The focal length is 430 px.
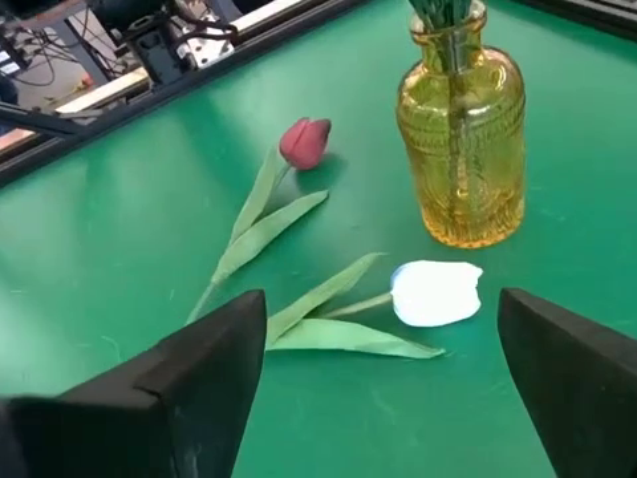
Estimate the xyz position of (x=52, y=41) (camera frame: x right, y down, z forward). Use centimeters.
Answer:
(-100.8, -74.8, 165.3)

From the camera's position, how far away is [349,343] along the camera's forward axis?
0.761ft

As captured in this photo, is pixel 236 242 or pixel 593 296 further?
pixel 236 242

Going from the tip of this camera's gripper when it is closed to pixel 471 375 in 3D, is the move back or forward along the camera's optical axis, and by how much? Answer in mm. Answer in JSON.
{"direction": "forward", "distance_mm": 99}

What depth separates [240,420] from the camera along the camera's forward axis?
8.6cm

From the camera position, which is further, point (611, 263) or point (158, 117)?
point (158, 117)

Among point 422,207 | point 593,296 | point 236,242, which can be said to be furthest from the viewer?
point 236,242

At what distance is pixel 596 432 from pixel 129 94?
61.7 cm

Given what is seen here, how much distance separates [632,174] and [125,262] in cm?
37.0

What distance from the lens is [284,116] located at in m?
0.429

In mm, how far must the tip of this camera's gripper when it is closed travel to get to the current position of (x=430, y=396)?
123

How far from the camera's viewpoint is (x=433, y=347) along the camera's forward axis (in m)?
0.224

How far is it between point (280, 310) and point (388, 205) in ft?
0.342

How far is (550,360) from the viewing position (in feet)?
0.270

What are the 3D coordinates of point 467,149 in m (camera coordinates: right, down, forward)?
(0.072, -0.043, 0.202)

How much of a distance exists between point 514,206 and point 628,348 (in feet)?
0.594

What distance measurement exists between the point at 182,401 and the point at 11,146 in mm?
667

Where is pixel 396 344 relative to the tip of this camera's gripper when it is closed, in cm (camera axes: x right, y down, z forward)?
(2.6, 3.7, 11.6)

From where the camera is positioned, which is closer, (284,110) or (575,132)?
(575,132)

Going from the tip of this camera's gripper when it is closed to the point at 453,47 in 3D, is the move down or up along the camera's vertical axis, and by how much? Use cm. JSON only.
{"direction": "up", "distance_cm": 10.3}

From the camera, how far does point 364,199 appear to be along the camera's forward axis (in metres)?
0.313

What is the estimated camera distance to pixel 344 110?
1.306 ft

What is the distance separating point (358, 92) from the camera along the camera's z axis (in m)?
0.412

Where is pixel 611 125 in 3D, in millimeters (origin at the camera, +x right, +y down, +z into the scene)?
(196, -76, 277)

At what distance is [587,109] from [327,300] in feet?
0.748

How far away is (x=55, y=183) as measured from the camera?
1.651 ft

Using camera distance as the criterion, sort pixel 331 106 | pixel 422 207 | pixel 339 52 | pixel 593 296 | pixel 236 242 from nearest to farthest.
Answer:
pixel 593 296 < pixel 422 207 < pixel 236 242 < pixel 331 106 < pixel 339 52
